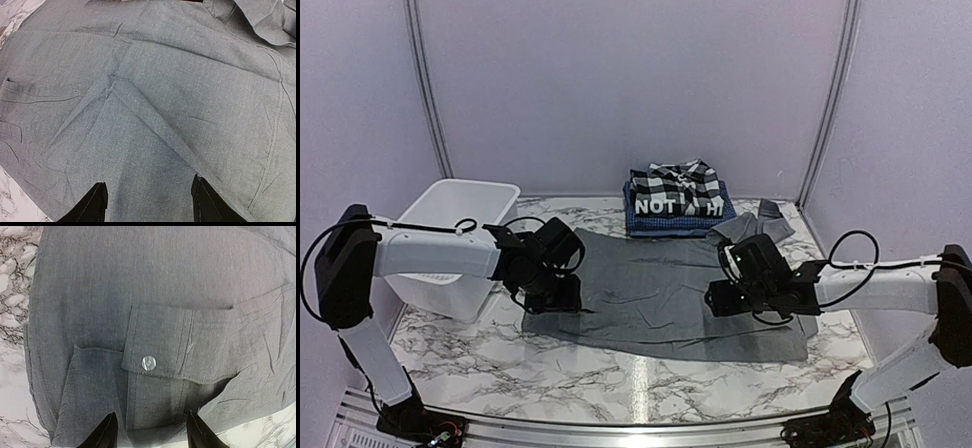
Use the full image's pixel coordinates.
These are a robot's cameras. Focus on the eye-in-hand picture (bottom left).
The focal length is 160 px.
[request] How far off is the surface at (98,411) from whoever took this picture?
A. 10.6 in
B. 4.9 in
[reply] B
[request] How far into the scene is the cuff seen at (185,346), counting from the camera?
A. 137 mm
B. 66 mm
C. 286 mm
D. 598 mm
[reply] A
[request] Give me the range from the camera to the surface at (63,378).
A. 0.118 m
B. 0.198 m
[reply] A
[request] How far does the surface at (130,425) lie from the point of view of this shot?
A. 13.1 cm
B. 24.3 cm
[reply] A
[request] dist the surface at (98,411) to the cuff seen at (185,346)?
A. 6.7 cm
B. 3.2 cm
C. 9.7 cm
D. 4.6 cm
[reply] C
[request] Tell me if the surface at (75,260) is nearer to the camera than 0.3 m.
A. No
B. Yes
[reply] B
